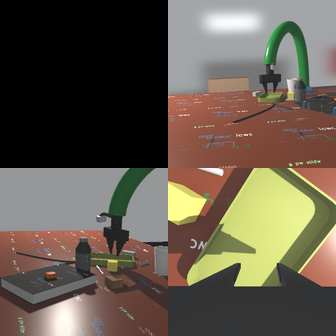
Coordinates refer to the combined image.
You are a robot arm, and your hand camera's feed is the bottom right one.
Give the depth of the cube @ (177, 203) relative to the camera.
5.3 in
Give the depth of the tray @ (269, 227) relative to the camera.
6.6 in
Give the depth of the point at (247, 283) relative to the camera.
7.9 in
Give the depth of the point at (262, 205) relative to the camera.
6.2 in
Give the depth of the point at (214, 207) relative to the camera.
6.5 in
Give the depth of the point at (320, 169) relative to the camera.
5.4 in
